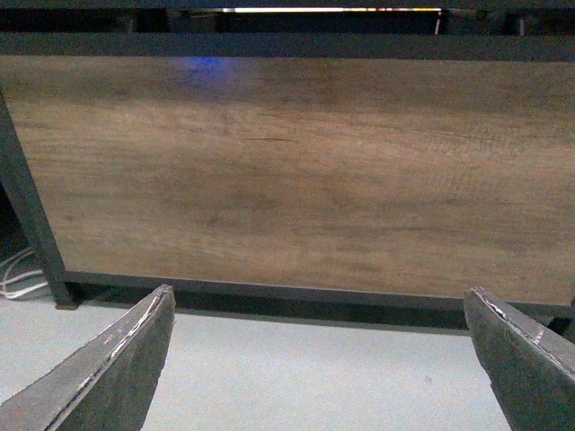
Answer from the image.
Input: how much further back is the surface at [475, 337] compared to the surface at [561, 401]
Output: About 1.0 inches.
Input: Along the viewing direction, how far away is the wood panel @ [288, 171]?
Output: About 21.6 inches.
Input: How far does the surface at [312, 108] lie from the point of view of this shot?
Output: About 19.4 inches.
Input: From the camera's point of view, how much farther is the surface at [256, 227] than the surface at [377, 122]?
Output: About 4.4 inches.
